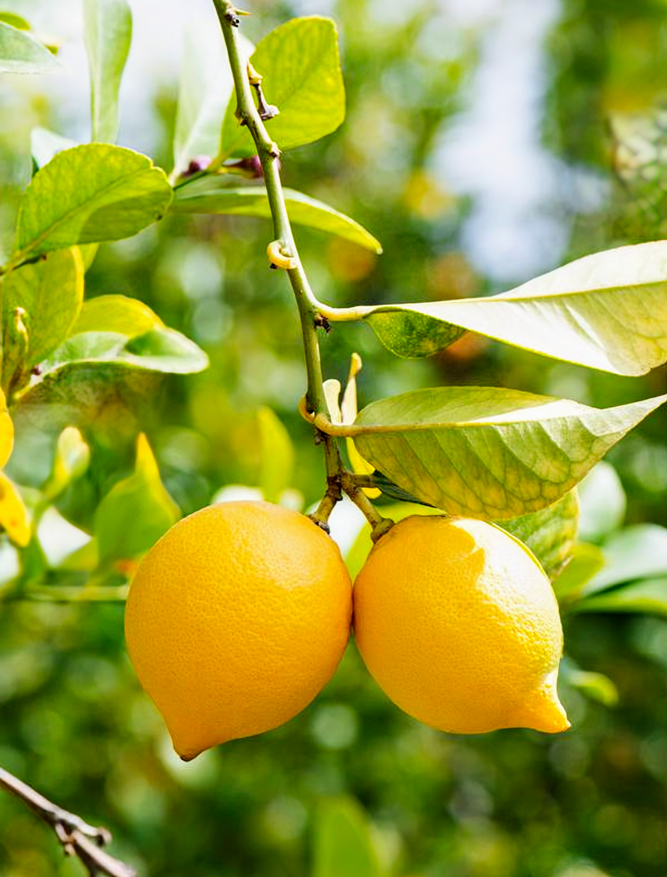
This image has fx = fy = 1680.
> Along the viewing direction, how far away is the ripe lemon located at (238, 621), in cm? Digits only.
50.1
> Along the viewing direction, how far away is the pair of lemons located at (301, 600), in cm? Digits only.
50.7
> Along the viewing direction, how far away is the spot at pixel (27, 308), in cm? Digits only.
57.8
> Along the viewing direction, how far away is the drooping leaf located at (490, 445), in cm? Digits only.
48.4
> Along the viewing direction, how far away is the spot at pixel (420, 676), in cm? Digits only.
50.3
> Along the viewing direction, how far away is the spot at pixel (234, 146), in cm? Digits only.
63.0
